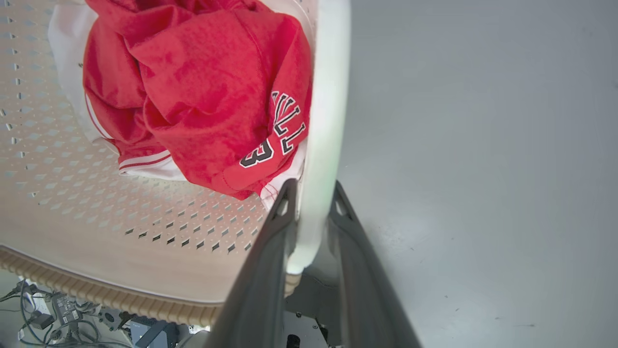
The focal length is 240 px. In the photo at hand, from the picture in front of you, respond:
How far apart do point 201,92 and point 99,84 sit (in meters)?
0.110

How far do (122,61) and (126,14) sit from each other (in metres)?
0.037

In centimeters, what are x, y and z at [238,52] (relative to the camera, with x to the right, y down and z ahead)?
(-4.8, -8.3, 16.8)

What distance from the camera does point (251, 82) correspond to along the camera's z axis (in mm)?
172

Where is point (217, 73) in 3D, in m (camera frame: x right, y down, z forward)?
(-0.064, -0.070, 0.171)

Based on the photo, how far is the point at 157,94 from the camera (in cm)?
17.2

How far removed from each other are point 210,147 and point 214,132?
0.014 meters

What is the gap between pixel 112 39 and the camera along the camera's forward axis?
0.604ft

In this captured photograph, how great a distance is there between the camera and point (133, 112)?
0.220 metres

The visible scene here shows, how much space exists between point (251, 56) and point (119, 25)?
0.104 metres

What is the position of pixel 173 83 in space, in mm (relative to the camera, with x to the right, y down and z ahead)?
(-96, -62, 169)

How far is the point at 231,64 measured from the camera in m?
0.171

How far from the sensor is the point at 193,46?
0.540ft

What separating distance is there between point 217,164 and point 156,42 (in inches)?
3.68

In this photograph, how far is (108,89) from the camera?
0.667 feet

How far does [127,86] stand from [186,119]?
0.075 m

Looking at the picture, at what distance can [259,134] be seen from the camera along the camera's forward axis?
179 millimetres

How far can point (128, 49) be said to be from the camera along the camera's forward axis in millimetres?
176
